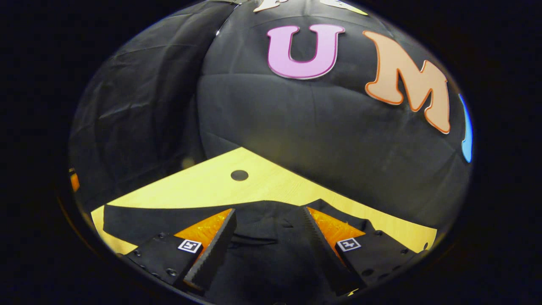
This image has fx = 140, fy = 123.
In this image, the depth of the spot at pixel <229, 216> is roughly 5 in.
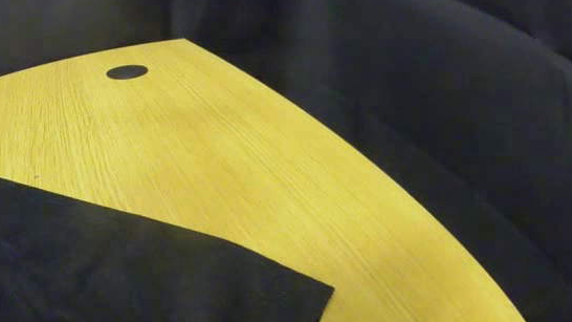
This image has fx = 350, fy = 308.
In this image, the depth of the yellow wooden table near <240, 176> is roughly 9 in.
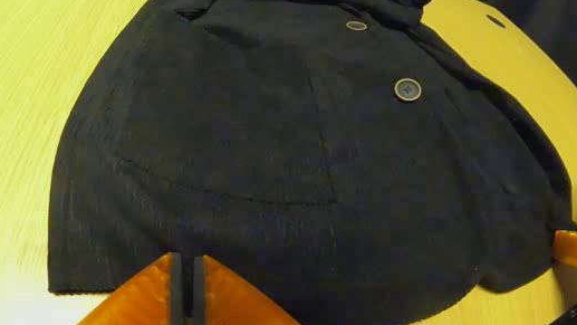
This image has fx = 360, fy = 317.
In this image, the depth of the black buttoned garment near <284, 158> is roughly 7 in.
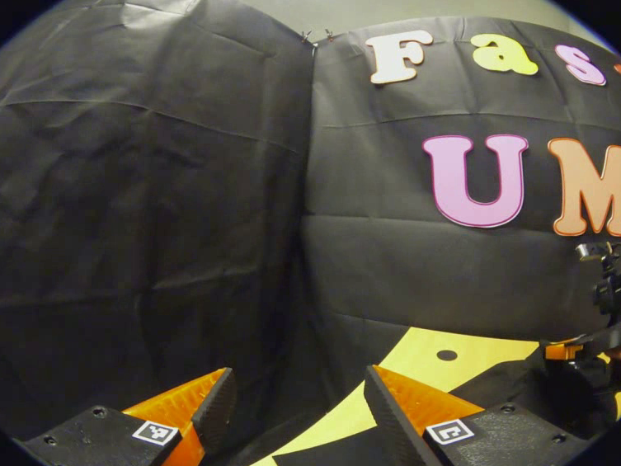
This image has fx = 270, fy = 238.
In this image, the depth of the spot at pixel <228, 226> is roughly 23 in.
